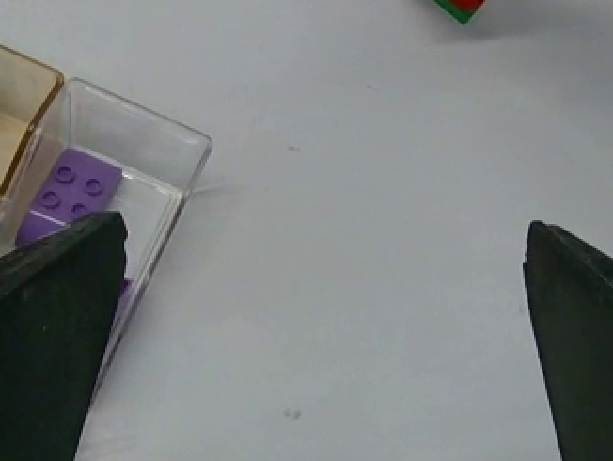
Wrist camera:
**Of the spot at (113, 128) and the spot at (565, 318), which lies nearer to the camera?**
the spot at (565, 318)

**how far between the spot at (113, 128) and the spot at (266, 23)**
6.0 inches

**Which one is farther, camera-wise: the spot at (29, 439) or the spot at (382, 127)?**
the spot at (382, 127)

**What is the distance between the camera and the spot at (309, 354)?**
16.7 inches

